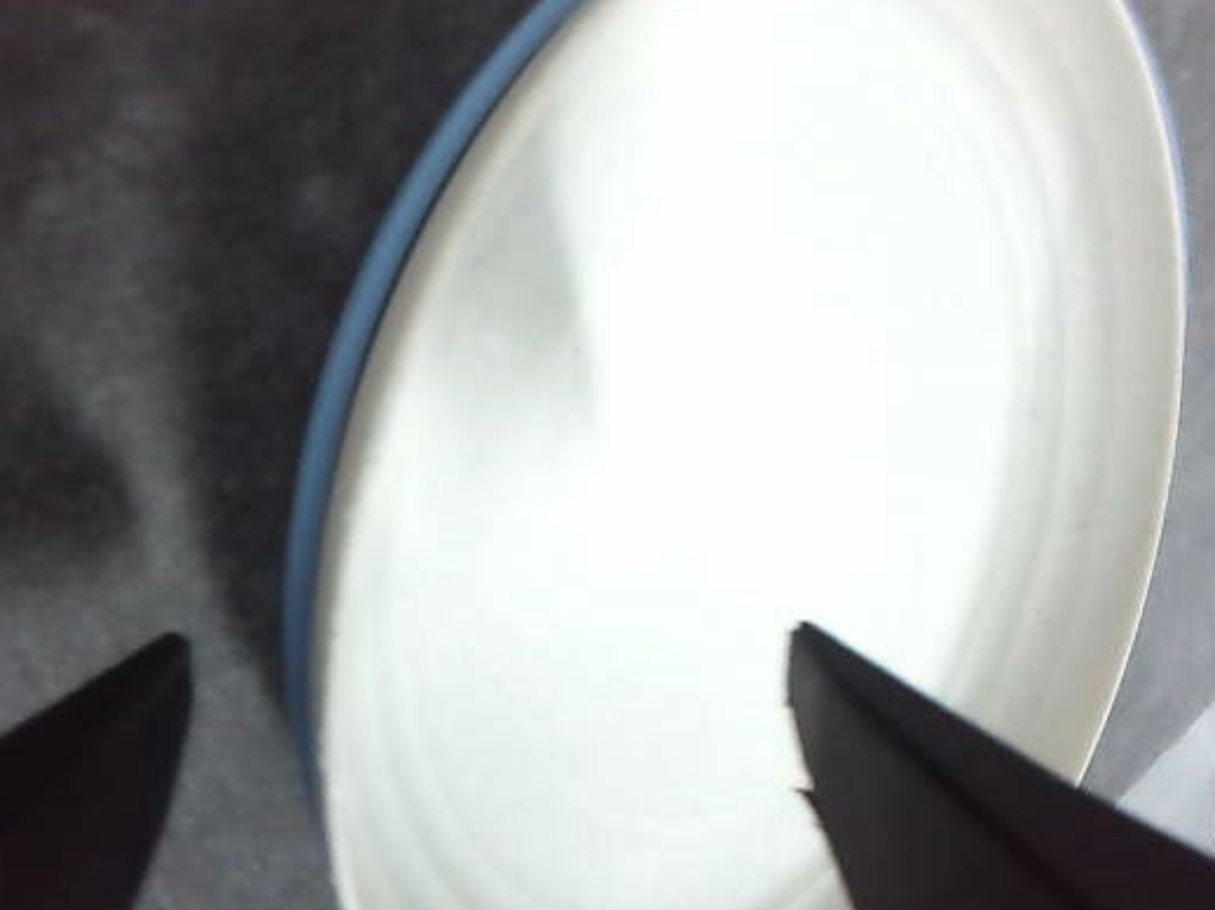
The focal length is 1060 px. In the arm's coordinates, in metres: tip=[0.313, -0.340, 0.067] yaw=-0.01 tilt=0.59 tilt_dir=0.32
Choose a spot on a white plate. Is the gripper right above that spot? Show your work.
White plate: pixel (780, 426)
Where the gripper would land: (396, 590)
Error right in the picture: about 0.077 m
Error up in the picture: about 0.014 m
Picture right, in the arm's axes = (cos(yaw), sin(yaw)) = (cos(-0.01), sin(-0.01)) = (1.000, -0.010)
Picture up, in the arm's axes = (-sin(yaw), cos(yaw)) = (0.010, 1.000)
Move = error right * picture right + error up * picture up = 0.077 * (1.000, -0.010) + 0.014 * (0.010, 1.000) = (0.077, 0.013) m
Target = tip + move = (0.313, -0.340) + (0.077, 0.013) = (0.390, -0.327) m
Length of the move = sqrt(0.077^2 + 0.013^2) = 0.078 m
Lined up (within 0.02 m)? 0.078 >= 0.02, so no
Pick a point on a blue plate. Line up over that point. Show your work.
Blue plate: pixel (340, 426)
Where the gripper would land: (396, 590)
Error right in the picture: about -0.008 m
Error up in the picture: about 0.024 m
Picture right, in the arm's axes = (cos(yaw), sin(yaw)) = (cos(-0.01), sin(-0.01)) = (1.000, -0.010)
Picture up, in the arm's axes = (-sin(yaw), cos(yaw)) = (0.010, 1.000)
Move = error right * picture right + error up * picture up = -0.008 * (1.000, -0.010) + 0.024 * (0.010, 1.000) = (-0.008, 0.024) m
Target = tip + move = (0.313, -0.340) + (-0.008, 0.024) = (0.305, -0.316) m
Length of the move = sqrt((-0.008)^2 + 0.024^2) = 0.025 m
Lined up already (within 0.02 m)? 0.025 >= 0.02, so no
